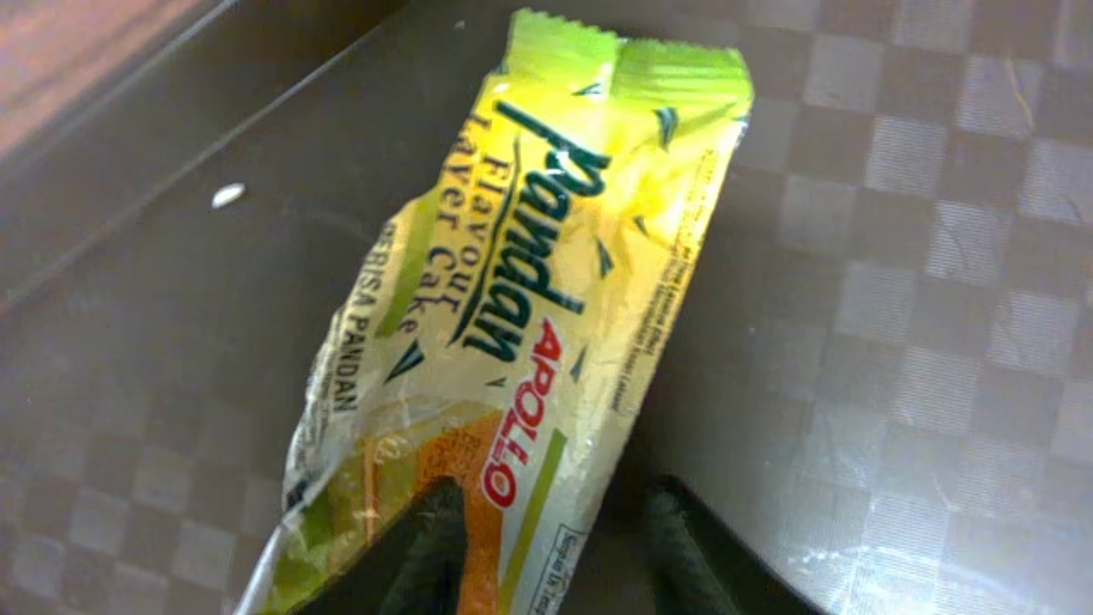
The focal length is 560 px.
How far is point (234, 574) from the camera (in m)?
0.112
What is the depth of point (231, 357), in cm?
11.3
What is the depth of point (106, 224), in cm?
11.9
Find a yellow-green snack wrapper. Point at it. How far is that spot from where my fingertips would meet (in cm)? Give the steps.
Where the fingertips would meet: at (544, 505), depth ≈ 9.5 cm
Yellow-green snack wrapper: at (490, 349), depth ≈ 8.5 cm
Forward = object depth - fingertip depth = 8.5 - 9.5 = -1.0 cm
Right of the fingertips ≈ -0.8 cm
Down from the fingertips ≈ -2.8 cm
Straight-line distance = sqrt(forward^2 + right^2 + down^2) = sqrt((-1.0)^2 + (-0.8)^2 + (-2.8)^2) = 3.1 cm
